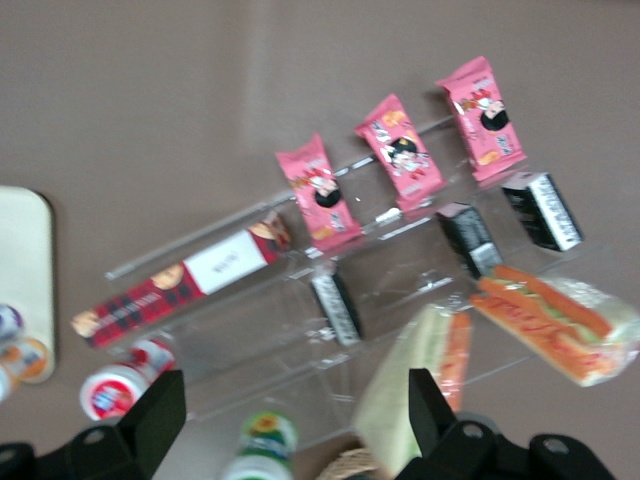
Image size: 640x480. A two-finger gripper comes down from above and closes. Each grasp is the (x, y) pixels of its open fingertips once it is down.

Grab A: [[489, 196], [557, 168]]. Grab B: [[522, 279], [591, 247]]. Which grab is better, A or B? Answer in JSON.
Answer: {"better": "A", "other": "slips"}

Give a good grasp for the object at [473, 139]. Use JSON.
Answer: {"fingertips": [[486, 197], [557, 163]]}

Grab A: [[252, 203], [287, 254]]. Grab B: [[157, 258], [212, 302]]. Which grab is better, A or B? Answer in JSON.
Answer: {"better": "B", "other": "off_balance"}

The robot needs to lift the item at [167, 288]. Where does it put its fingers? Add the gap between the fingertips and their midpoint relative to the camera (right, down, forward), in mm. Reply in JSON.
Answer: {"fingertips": [[171, 256], [200, 305]], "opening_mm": 63, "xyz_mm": [-155, 45, 431]}

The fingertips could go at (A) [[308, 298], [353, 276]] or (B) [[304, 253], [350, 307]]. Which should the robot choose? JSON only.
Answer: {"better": "A", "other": "finger_hits_object"}

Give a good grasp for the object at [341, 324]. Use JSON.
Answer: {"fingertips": [[314, 312], [361, 292]]}

